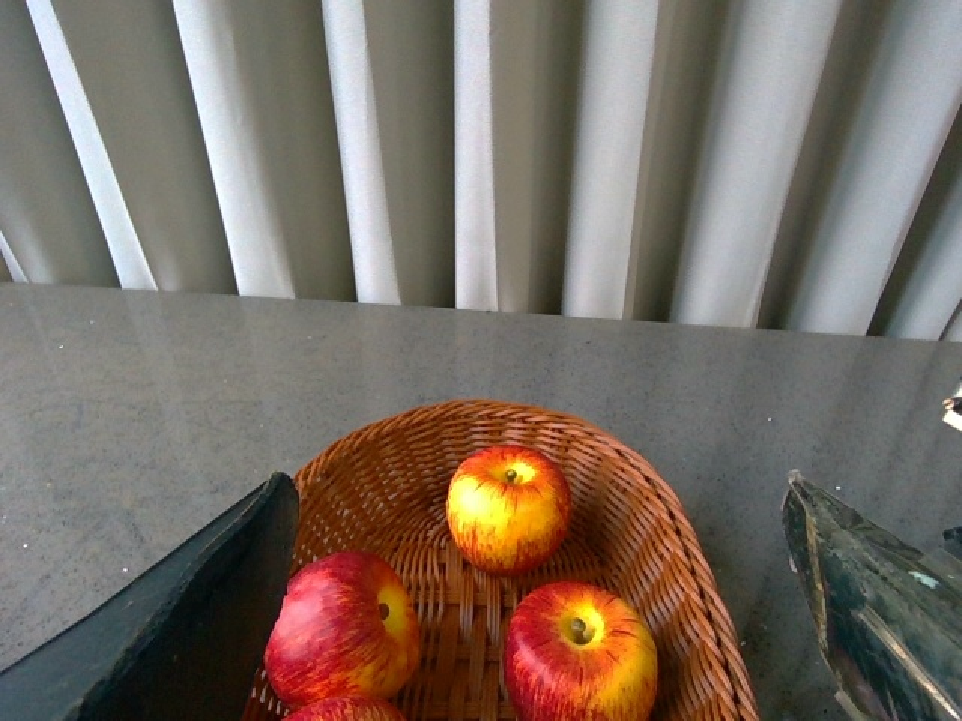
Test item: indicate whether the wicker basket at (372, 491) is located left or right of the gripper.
left
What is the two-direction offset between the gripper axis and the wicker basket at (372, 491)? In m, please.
left by 0.080 and down by 0.199
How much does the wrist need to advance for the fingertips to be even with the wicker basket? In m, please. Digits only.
0.226
